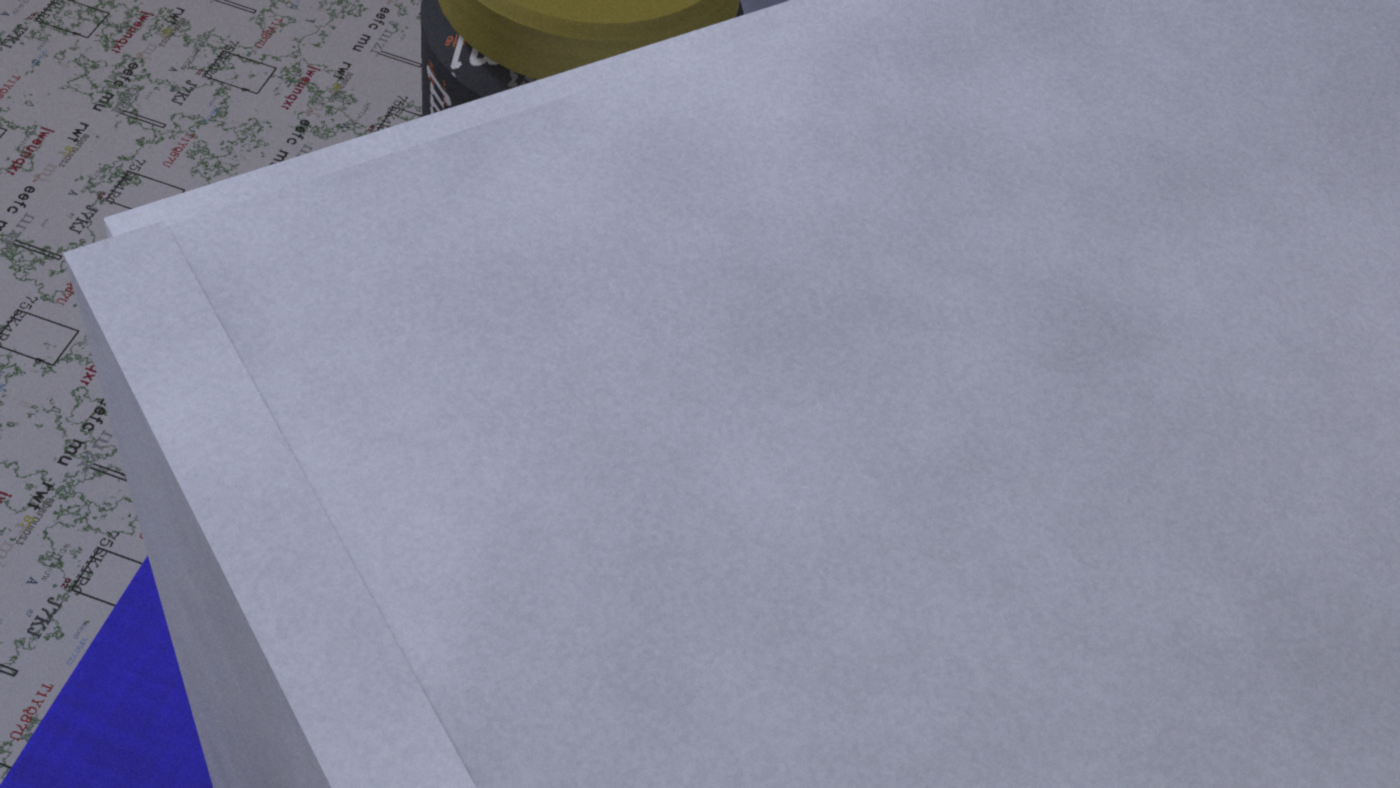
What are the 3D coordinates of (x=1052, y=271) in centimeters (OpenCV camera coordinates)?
(4.2, -1.5, 19.4)

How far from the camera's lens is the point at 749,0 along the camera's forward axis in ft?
1.243

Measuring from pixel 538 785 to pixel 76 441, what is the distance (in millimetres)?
1277

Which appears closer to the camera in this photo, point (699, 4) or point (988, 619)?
point (988, 619)

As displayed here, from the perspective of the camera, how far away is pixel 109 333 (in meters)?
0.171

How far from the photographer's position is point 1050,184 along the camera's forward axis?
20.3 cm

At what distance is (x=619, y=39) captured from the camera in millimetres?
275

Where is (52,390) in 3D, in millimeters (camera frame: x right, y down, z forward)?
(-537, -3, 1353)

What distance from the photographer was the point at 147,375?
0.553ft

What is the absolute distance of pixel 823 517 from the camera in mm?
169

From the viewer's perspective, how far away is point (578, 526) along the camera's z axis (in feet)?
0.541

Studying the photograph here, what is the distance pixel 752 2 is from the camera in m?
0.379

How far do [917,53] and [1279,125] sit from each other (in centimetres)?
4.9

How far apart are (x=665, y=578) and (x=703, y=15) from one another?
145 mm

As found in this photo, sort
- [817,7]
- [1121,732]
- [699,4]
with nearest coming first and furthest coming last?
[1121,732], [817,7], [699,4]

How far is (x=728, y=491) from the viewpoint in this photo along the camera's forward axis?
17.0 centimetres

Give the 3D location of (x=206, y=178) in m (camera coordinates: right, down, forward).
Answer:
(-0.457, -0.200, 1.512)

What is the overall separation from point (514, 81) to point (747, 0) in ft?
0.357

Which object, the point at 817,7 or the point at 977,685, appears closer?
the point at 977,685

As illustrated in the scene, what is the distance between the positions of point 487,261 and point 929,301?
51 mm

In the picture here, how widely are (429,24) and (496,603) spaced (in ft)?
0.543

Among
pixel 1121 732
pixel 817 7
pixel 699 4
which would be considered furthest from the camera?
pixel 699 4
